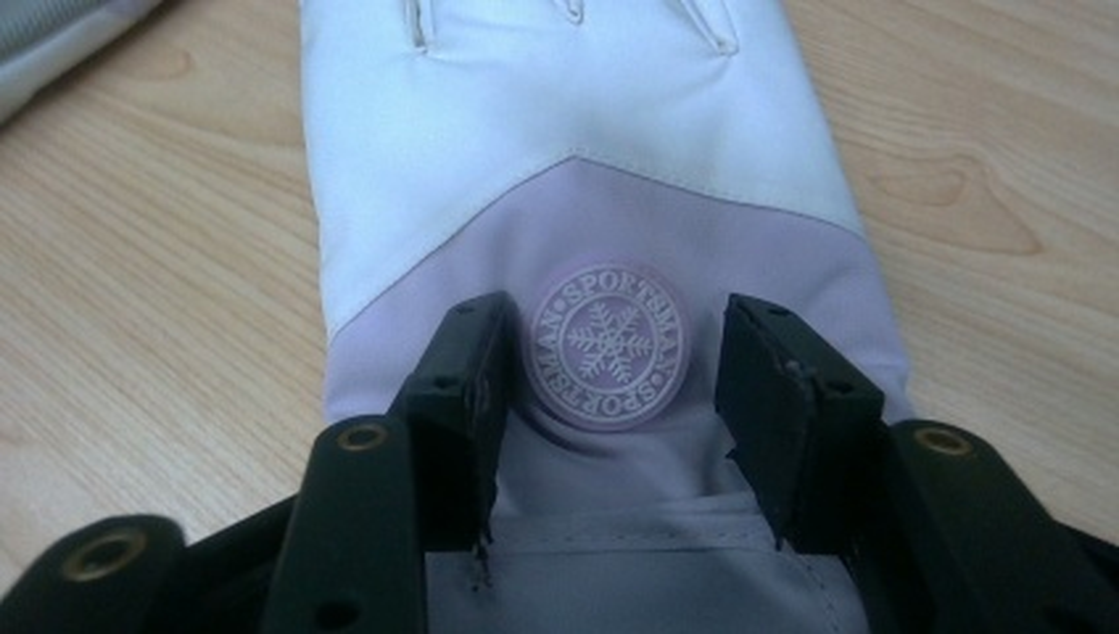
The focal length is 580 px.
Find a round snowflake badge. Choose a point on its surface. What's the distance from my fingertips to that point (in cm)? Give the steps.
Where the fingertips would meet: pixel (604, 350), depth ≈ 11.2 cm
Round snowflake badge: pixel (608, 344), depth ≈ 9.8 cm
Ahead = object depth - fingertip depth = 9.8 - 11.2 = -1.4 cm
Right of the fingertips ≈ 0.0 cm
Down from the fingertips ≈ -0.2 cm
Straight-line distance = √(ahead² + right² + down²) = √((-1.4)² + 0.0² + (-0.2)²) = 1.4 cm
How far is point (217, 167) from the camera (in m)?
0.149
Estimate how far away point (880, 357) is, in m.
0.110
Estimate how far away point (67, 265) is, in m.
0.140
